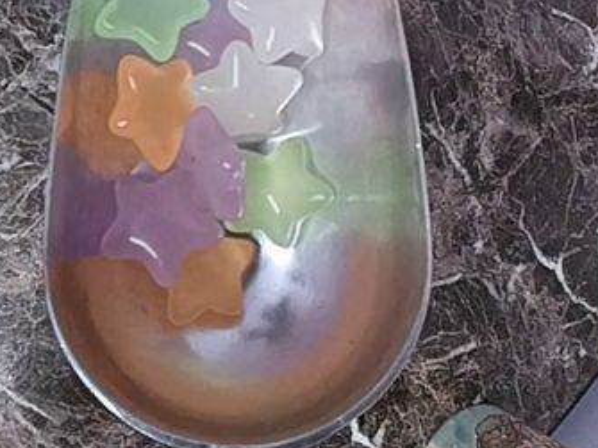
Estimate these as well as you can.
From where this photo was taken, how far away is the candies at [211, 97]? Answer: 9.7 cm
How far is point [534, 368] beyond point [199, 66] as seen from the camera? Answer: 31.2 cm
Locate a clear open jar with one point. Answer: I can't answer that: there isn't a clear open jar in the photo.
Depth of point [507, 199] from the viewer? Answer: 35.5 cm
